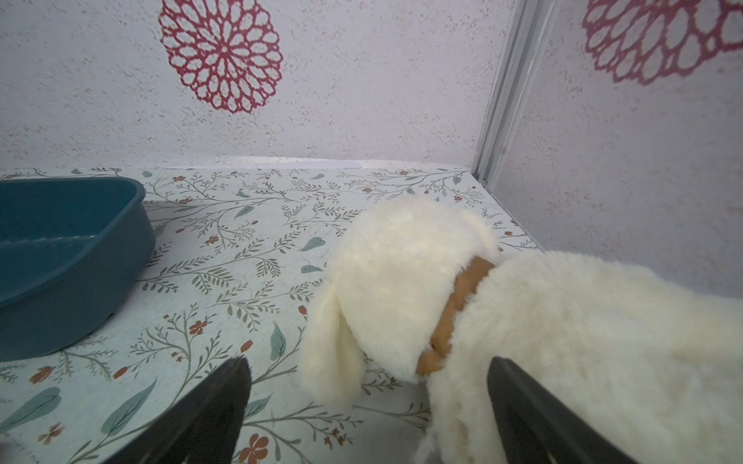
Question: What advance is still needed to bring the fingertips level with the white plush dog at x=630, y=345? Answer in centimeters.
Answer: 1 centimeter ahead.

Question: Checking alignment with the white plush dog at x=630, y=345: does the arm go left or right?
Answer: Right!

